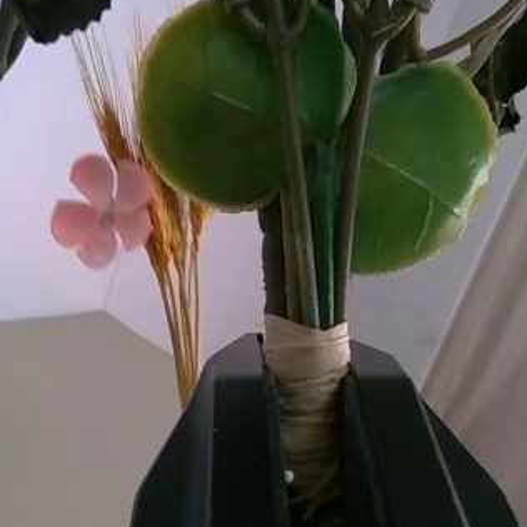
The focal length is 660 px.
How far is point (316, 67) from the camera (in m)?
0.08
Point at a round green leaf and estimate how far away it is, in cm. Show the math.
Location: (432, 134)
Edges: (416, 261), (440, 64)
Span in the image = sqrt((440 - 416)^2 + (261 - 64)^2) = 198 px
Physical span: about 2.6 cm
Distance from the camera = focal length * physical span / span in the image = 660 * 2.6 / 198 = 8.7 cm
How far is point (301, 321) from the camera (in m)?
0.08
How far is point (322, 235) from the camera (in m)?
0.08
